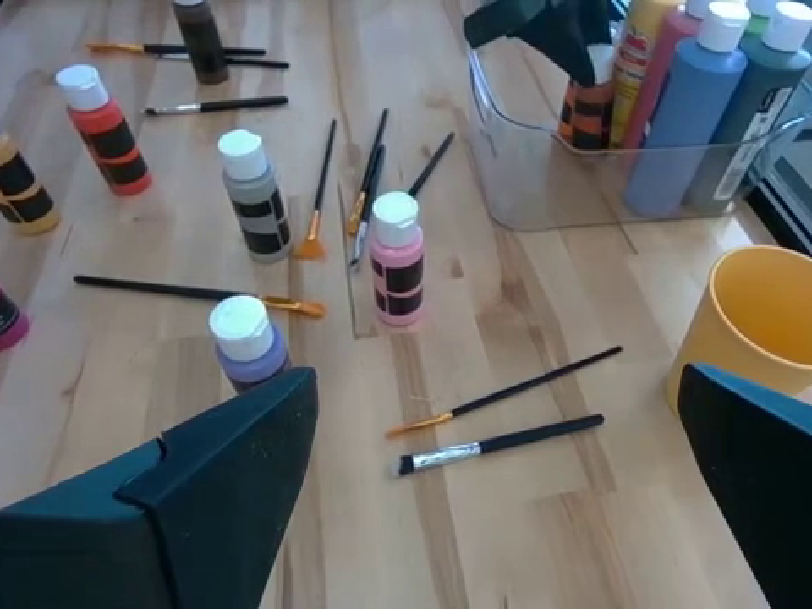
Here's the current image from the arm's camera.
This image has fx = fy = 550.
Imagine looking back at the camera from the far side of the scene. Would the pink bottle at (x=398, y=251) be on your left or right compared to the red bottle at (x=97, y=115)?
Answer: left
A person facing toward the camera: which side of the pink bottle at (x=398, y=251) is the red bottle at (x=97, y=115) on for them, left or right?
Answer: right
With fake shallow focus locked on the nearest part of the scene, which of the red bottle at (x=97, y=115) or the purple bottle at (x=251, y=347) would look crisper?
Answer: the purple bottle
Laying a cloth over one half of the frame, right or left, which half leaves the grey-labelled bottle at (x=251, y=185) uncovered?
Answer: right
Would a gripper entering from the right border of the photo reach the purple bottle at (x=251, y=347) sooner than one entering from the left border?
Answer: no
